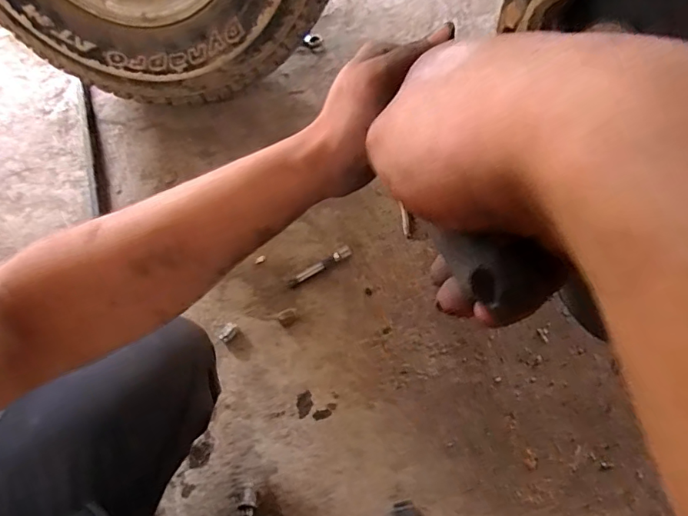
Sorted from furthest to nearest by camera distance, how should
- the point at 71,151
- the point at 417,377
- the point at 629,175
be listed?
the point at 71,151
the point at 417,377
the point at 629,175

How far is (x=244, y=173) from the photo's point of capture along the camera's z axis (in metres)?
0.328

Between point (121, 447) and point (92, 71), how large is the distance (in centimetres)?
75.3

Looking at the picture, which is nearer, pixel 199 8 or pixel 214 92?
pixel 199 8

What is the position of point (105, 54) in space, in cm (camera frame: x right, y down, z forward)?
(-43.5, -36.6, 91.4)

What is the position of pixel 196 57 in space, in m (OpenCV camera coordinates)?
(-0.265, -0.355, 0.903)

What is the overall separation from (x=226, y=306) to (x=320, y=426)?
27.2cm

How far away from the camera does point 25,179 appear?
1.035 metres

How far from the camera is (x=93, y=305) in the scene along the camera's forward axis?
0.312 meters

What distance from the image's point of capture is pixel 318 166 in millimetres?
323

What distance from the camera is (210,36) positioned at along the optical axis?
0.881m

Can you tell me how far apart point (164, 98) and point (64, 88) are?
337mm

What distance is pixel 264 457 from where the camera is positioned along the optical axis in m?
0.742

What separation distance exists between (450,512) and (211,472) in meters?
0.373

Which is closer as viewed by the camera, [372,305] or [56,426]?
[56,426]

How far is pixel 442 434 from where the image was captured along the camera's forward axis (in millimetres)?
748

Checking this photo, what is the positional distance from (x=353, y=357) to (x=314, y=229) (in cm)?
27.0

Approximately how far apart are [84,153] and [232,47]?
42.2 cm

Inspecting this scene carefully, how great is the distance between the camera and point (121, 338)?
342mm

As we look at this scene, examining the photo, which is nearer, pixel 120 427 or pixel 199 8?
pixel 120 427

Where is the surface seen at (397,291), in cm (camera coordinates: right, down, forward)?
(9.3, 6.2, 87.1)

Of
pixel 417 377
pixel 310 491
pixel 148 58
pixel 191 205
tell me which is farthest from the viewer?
pixel 148 58

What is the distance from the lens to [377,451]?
74.5cm
